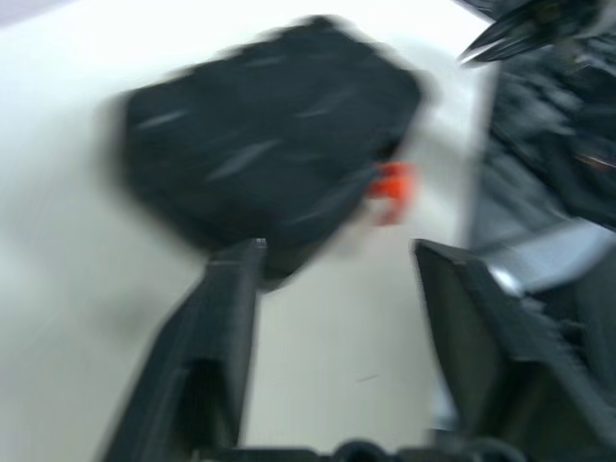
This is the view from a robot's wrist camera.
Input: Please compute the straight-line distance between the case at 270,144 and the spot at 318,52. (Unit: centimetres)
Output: 13.3 cm
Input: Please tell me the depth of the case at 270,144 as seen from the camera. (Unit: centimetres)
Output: 22.7 cm
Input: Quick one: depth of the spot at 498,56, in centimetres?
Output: 33.6 cm
